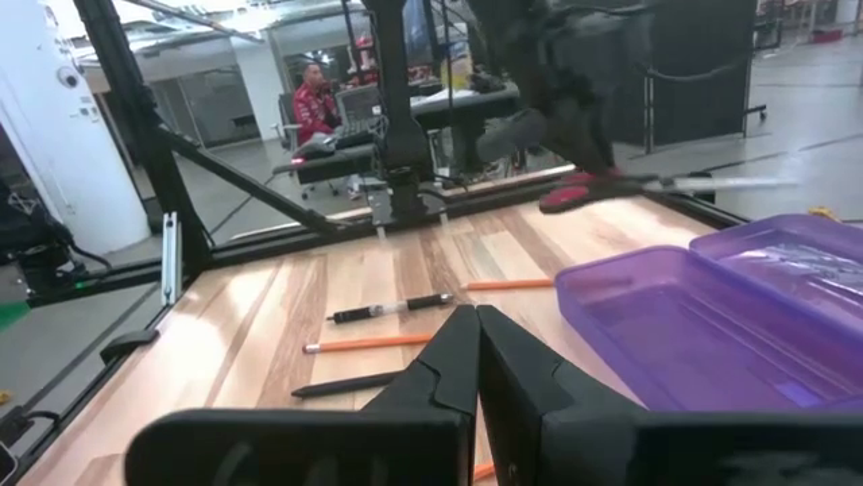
how far the box @ (701,324) from gripper fingers
a) 24.6 in b) 7.9 in c) 13.9 in d) 43.4 in
c
